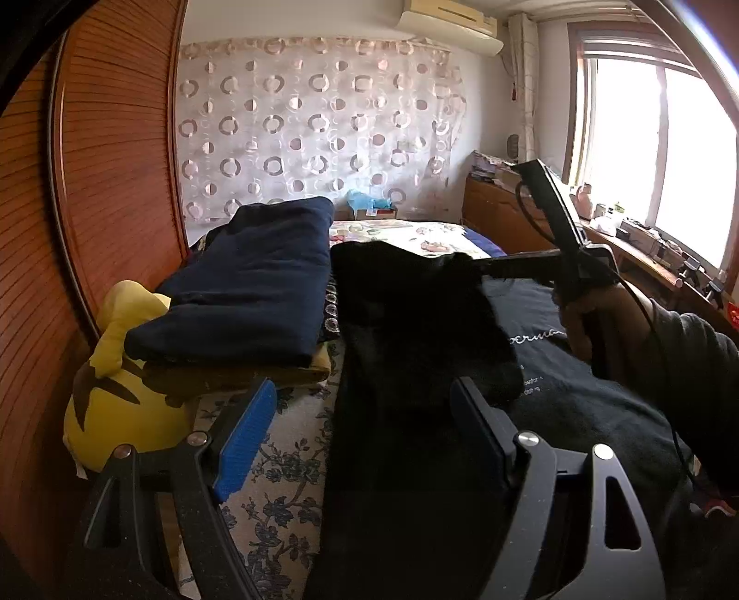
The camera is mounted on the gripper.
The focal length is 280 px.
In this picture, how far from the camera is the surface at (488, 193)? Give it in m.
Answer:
1.863 m.
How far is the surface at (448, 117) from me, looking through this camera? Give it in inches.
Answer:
68.3 in.
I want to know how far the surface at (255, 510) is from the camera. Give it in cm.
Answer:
13.6 cm.
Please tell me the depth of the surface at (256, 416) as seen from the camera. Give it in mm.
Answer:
92 mm.
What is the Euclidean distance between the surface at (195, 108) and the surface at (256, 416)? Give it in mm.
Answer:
2115 mm.
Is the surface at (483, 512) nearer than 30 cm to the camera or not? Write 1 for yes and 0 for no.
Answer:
1
